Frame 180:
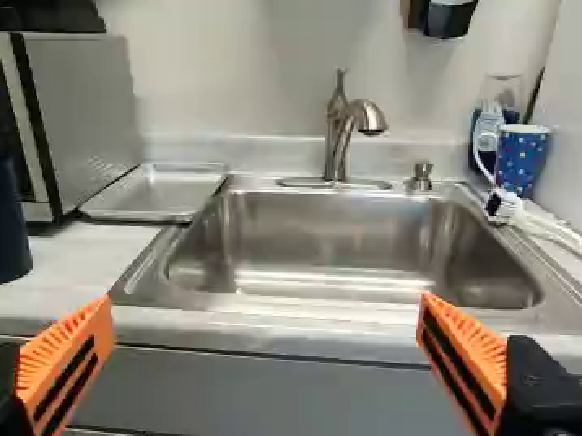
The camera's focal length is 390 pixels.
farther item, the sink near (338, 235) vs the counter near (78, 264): the sink
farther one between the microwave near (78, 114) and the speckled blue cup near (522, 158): the speckled blue cup
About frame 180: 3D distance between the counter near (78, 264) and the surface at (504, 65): 94cm
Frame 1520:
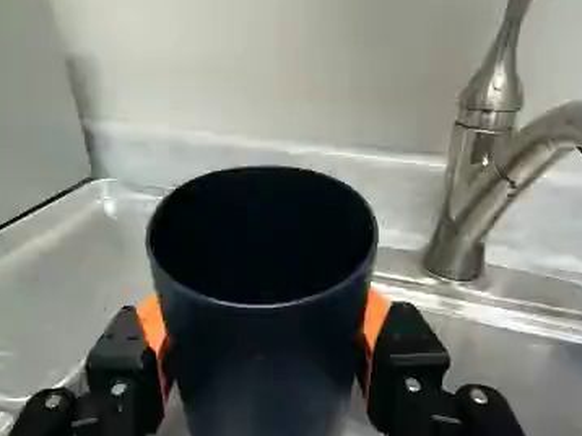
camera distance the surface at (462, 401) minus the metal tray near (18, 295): -24cm
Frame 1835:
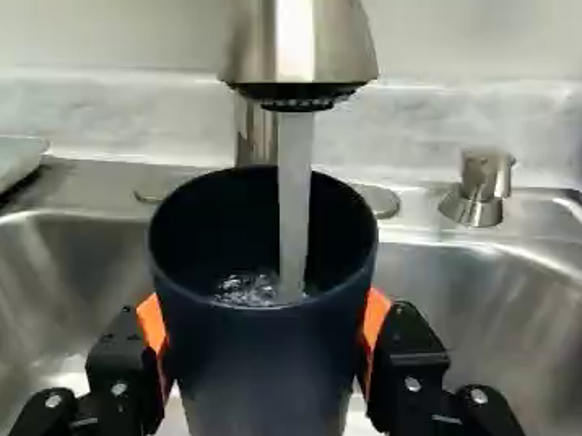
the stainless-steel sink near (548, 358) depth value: 32cm
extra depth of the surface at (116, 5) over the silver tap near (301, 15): 28cm
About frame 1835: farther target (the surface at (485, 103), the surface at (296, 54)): the surface at (485, 103)
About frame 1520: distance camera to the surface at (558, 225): 43cm
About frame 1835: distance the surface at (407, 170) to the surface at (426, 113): 6cm
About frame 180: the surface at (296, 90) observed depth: 92cm
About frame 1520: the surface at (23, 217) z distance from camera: 45cm
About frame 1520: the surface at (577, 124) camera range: 20cm
